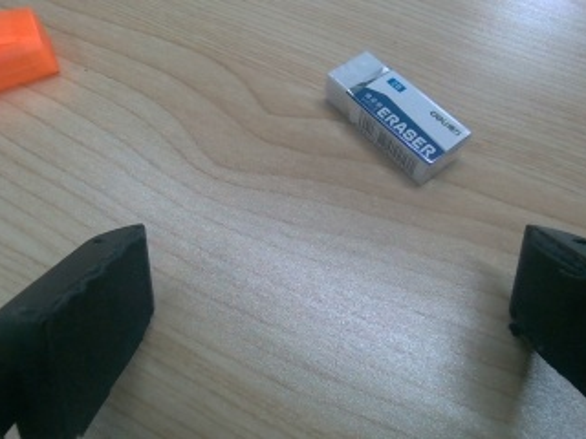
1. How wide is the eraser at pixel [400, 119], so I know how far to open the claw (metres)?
0.020m.
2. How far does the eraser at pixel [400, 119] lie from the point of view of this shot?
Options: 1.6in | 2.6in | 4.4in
4.4in
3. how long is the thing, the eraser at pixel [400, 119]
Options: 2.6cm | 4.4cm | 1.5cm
4.4cm
